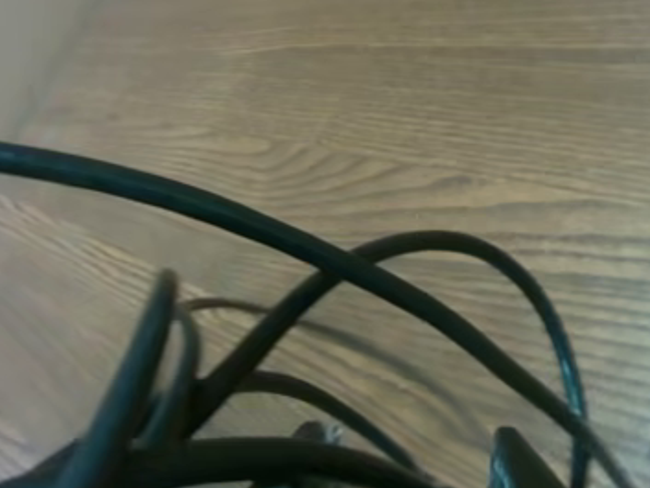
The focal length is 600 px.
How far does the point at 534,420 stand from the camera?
260 millimetres

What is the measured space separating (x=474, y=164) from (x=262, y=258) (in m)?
0.16

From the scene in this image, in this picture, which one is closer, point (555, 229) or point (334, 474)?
point (334, 474)

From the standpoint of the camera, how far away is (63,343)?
53.6cm

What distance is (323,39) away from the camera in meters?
0.48

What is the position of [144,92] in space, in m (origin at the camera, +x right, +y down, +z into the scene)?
(-0.180, -0.154, 0.642)

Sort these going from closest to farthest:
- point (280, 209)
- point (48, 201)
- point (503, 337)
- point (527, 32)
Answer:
point (503, 337), point (527, 32), point (280, 209), point (48, 201)

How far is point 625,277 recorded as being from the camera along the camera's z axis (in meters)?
0.26

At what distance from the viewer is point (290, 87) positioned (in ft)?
1.59

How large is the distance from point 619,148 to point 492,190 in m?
0.07

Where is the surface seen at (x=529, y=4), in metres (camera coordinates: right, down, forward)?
(0.129, -0.152, 0.361)

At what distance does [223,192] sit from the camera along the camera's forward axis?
0.48 metres

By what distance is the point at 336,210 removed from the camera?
0.40 m

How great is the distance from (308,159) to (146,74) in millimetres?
303

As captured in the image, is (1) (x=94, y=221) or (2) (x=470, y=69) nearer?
(2) (x=470, y=69)

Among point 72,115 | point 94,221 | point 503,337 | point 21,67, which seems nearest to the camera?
point 503,337

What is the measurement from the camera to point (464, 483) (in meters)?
0.27

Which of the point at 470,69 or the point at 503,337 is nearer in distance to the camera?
the point at 503,337

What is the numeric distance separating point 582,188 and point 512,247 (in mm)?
47

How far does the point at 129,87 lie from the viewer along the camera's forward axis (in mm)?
668

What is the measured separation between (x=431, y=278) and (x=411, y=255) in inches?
0.86

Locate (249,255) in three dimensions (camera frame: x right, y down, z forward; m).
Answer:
(-0.050, 0.008, 0.432)

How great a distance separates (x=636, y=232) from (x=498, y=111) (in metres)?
0.12
